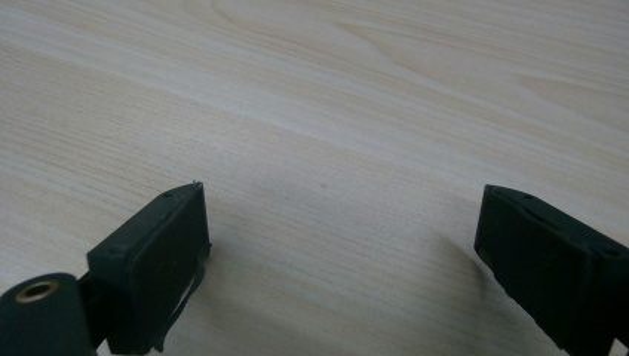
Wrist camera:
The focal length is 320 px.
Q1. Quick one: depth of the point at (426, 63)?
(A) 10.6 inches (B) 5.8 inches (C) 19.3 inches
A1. B

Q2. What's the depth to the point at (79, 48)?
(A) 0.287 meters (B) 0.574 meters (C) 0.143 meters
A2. C

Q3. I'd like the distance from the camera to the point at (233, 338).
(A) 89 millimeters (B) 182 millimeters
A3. A

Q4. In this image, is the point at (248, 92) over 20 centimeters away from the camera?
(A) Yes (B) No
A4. B

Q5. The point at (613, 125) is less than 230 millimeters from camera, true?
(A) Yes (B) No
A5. A

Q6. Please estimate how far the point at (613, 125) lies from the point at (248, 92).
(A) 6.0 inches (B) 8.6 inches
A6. A

